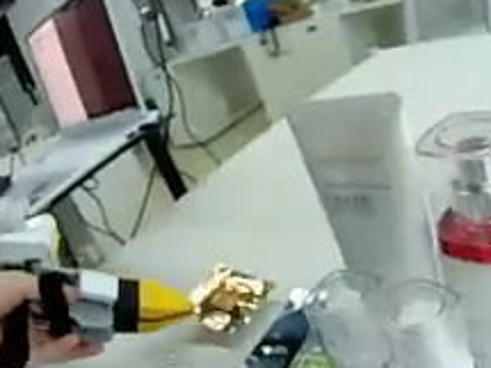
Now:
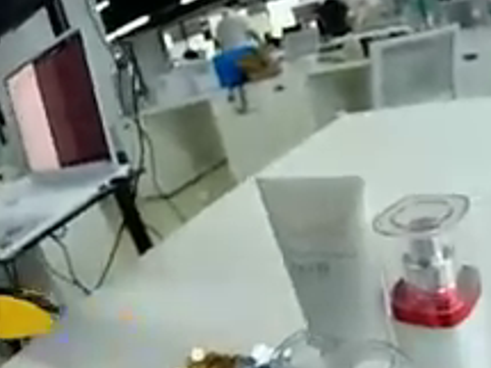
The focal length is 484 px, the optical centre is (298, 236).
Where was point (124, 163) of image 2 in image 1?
[153, 110]
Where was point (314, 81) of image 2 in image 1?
[346, 20]
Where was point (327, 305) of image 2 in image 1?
[367, 241]
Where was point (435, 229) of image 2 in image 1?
[486, 149]
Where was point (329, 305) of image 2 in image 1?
[369, 240]
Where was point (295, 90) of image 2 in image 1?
[328, 30]
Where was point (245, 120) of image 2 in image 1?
[278, 62]
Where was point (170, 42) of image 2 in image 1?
out of view
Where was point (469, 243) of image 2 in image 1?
out of view
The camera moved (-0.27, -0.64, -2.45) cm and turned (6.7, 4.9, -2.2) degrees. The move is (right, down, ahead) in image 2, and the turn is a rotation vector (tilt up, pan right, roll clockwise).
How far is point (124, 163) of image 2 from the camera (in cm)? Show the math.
Match in image 1: (153, 110)
Lens distortion: too large to triangulate
Estimated depth ≈ 74.5 cm
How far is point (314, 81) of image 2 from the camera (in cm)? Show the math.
Match in image 1: (346, 20)
Lens distortion: too large to triangulate
Estimated depth ≈ 264.4 cm
